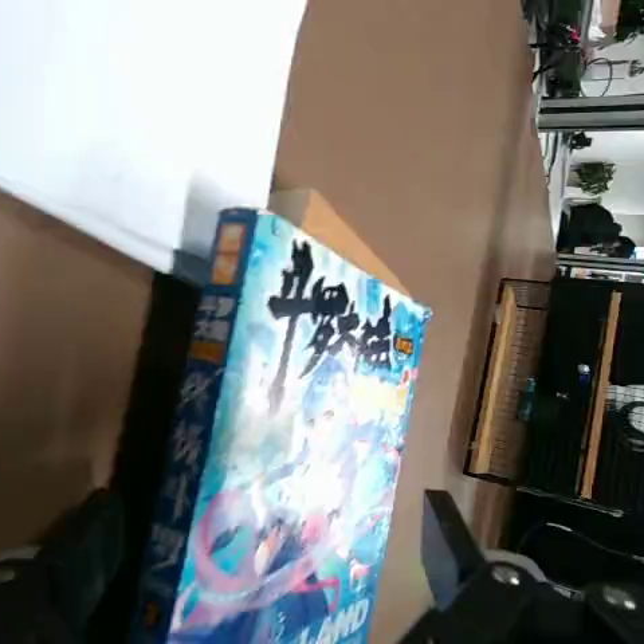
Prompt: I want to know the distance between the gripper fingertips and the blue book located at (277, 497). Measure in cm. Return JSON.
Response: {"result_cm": 2}

